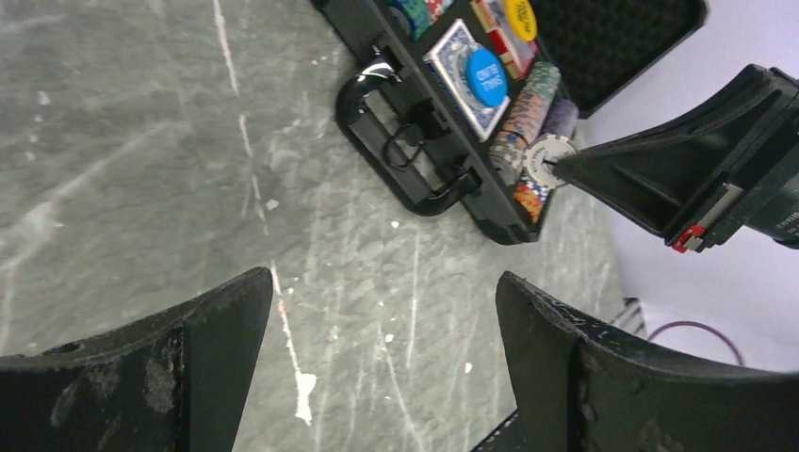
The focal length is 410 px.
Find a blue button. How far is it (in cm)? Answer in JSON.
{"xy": [486, 79], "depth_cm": 34.2}
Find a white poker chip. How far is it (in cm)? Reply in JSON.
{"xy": [550, 148], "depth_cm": 27.9}
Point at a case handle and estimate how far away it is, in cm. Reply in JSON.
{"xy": [423, 200], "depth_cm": 35.4}
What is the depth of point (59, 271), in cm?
19.7
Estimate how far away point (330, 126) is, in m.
0.32
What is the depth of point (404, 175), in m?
0.34
